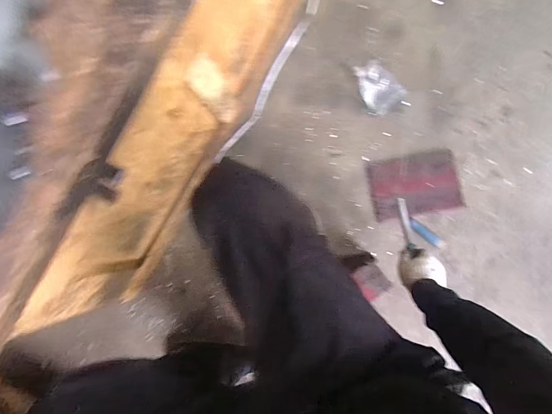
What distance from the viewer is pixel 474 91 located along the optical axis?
790mm

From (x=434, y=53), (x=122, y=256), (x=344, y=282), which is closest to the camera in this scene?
(x=344, y=282)

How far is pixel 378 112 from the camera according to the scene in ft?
2.66

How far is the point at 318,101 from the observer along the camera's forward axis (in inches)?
33.24

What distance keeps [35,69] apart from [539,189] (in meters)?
0.99

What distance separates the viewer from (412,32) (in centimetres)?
81.3

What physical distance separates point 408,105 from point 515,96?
271mm

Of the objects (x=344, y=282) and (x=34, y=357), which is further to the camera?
(x=34, y=357)

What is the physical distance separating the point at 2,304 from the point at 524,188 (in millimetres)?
1020

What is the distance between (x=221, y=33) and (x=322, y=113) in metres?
0.33

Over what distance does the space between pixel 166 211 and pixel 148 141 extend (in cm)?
23.9

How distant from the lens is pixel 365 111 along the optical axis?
2.686 feet

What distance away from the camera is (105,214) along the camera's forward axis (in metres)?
0.58

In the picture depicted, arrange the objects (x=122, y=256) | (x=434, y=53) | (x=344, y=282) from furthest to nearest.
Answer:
1. (x=434, y=53)
2. (x=122, y=256)
3. (x=344, y=282)

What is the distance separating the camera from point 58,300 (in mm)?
578

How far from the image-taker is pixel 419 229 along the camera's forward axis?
2.516 feet

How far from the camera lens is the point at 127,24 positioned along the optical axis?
0.39 metres

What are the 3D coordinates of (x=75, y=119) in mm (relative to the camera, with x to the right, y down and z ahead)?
(-230, -100, 379)

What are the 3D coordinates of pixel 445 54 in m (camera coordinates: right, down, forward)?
(0.446, -0.400, 0.801)

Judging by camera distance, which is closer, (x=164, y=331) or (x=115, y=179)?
(x=115, y=179)

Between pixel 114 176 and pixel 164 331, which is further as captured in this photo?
pixel 164 331

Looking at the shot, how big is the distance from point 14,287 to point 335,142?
70.4 cm

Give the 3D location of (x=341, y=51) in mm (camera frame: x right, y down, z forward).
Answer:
(180, -419, 845)
